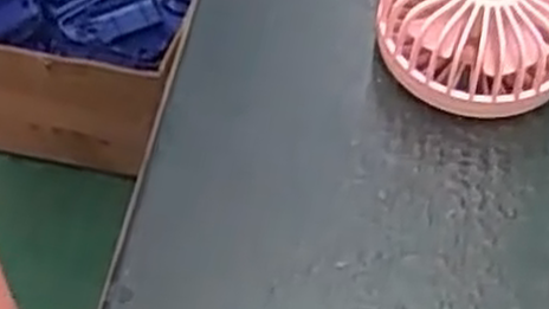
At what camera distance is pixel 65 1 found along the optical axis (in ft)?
3.607

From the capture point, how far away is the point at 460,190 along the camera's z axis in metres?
0.374

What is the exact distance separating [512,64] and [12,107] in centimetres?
84.7

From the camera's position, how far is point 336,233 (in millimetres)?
368

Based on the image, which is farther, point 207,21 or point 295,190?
point 207,21

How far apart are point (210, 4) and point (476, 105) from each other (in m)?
0.135

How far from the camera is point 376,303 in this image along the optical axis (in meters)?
0.352

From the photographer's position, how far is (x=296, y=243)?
367mm

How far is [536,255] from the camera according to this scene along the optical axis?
14.17 inches

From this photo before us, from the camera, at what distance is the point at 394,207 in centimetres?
37.2

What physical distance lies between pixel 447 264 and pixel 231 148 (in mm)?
99

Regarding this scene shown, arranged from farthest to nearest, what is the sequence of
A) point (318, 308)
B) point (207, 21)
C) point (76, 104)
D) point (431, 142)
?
1. point (76, 104)
2. point (207, 21)
3. point (431, 142)
4. point (318, 308)

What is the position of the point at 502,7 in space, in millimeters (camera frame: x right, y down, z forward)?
(92, -59, 372)

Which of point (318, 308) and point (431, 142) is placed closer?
point (318, 308)

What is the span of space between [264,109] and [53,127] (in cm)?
77.1

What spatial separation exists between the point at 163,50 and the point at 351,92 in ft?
2.296

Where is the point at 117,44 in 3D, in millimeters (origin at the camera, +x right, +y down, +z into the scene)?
(-176, -124, 1072)

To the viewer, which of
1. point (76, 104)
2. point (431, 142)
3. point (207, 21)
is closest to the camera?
point (431, 142)

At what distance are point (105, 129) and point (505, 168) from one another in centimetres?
77.7

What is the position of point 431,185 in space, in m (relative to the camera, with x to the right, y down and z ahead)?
(0.063, 0.013, 0.376)

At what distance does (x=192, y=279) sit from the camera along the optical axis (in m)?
0.360

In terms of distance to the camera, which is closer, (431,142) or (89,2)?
(431,142)

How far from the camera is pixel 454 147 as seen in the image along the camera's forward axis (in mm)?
388
